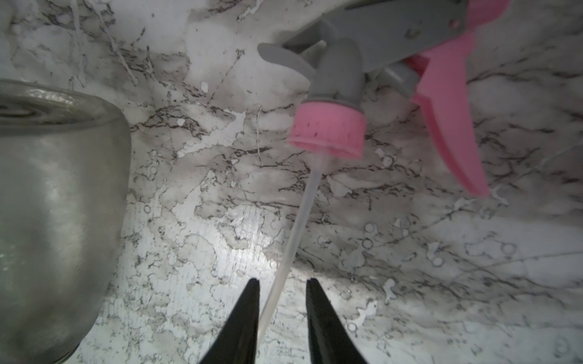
Prompt: What is the distance between the smoky grey bottle at (53, 205) and the grey-and-pink nozzle at (346, 95), measured point to point?
(A) 0.138 meters
(B) 0.063 meters
(C) 0.029 meters
Response: (A) 0.138 meters

Prompt: Can you estimate how far the spot at (486, 283) is from the spot at (289, 274)?
(A) 0.094 meters
(B) 0.146 meters
Response: (A) 0.094 meters

Prompt: What's farther from the viewpoint: the spot at (289, 274) or the grey-and-pink nozzle at (346, 95)?
(A) the grey-and-pink nozzle at (346, 95)
(B) the spot at (289, 274)
Response: (B) the spot at (289, 274)

Prompt: i need the depth for the smoky grey bottle at (53, 205)
(A) 0.158 meters
(B) 0.266 meters
(C) 0.056 meters
(D) 0.094 meters
Response: (D) 0.094 meters

Prompt: Can you measure the spot at (408, 134) to the spot at (199, 72)?
(A) 0.060 meters
(B) 0.109 meters
(C) 0.032 meters
Response: (B) 0.109 meters

Prompt: is the spot at (408, 134) more distant from the lens than the spot at (293, 254)
(A) Yes
(B) No
Response: (B) No

Prompt: distance from camera to the spot at (486, 283)?
(A) 0.149 meters
(B) 0.095 meters
(C) 0.233 meters
(D) 0.366 meters
Response: (B) 0.095 meters

Prompt: The spot at (156, 308) is less than 0.27 meters from camera, true?
(A) No
(B) Yes
Response: (B) Yes

